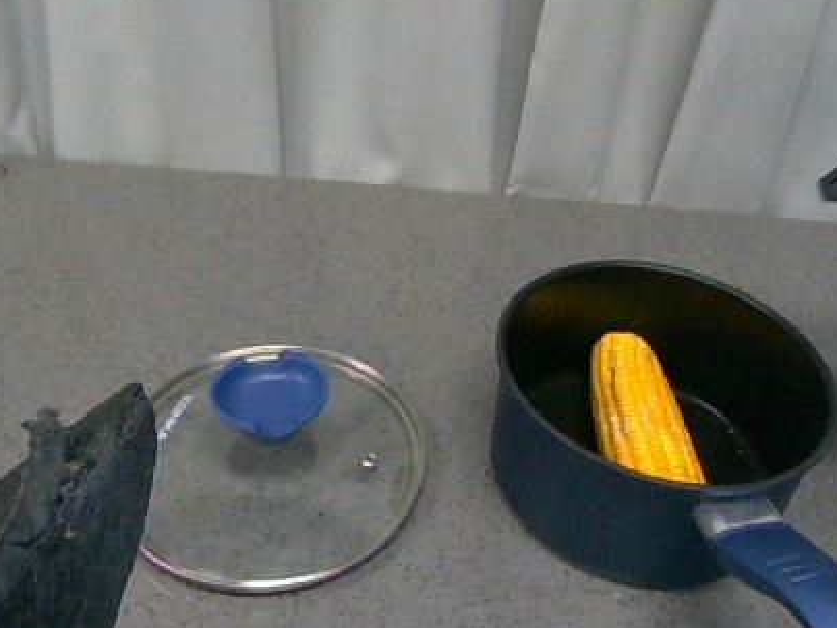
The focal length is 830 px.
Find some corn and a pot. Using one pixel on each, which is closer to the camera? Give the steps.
Corn: at (637, 415), depth ~ 42.4 cm
Pot: at (757, 394), depth ~ 46.9 cm
Depths: 42.4 < 46.9
Answer: corn
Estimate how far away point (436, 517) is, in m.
0.434
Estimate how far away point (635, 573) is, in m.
0.397
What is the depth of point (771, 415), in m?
0.456
